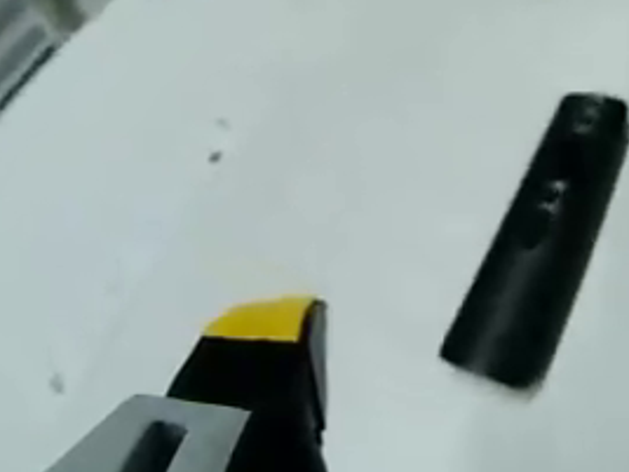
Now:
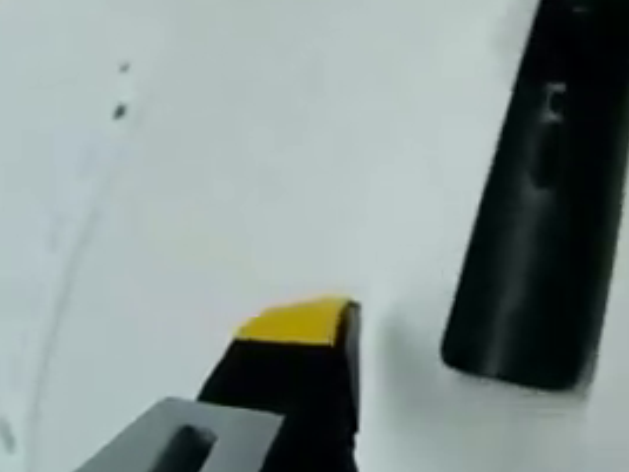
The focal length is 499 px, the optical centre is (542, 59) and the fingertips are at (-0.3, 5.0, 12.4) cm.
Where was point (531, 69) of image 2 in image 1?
[538, 165]
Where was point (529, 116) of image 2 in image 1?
[528, 201]
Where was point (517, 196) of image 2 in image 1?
[511, 253]
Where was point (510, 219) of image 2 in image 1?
[504, 267]
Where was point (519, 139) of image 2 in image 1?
[523, 207]
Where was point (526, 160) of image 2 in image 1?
[520, 230]
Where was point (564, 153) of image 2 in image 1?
[554, 222]
